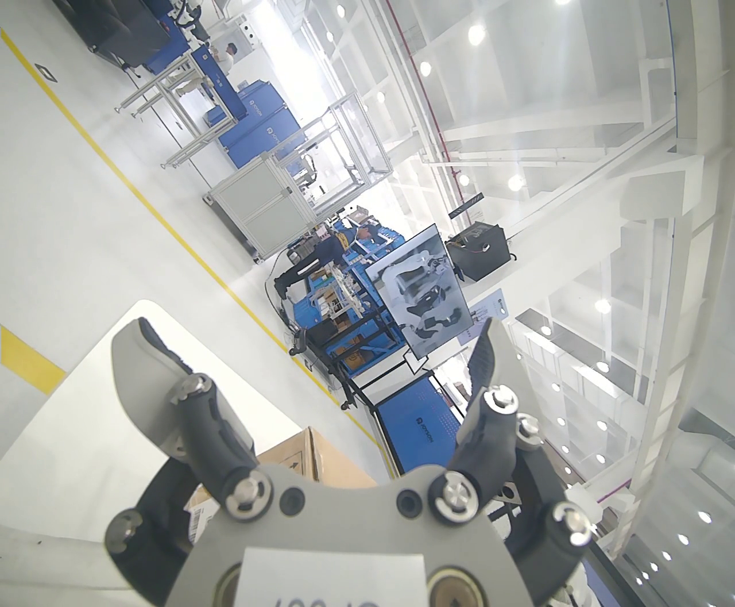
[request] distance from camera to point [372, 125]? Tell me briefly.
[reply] Depth: 2.96 m.
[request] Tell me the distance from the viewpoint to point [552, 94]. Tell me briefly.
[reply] About 5.23 m.
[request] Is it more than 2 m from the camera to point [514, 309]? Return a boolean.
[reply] true
